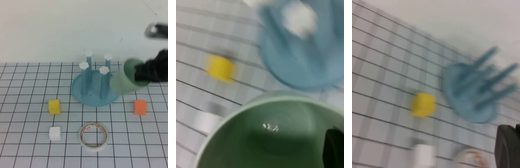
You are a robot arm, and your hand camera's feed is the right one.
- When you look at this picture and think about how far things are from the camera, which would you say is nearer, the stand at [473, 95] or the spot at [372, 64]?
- Closer: the spot at [372, 64]
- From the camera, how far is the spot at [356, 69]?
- Looks like 471 mm.
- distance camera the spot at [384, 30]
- The camera is 605 mm from the spot at [384, 30].
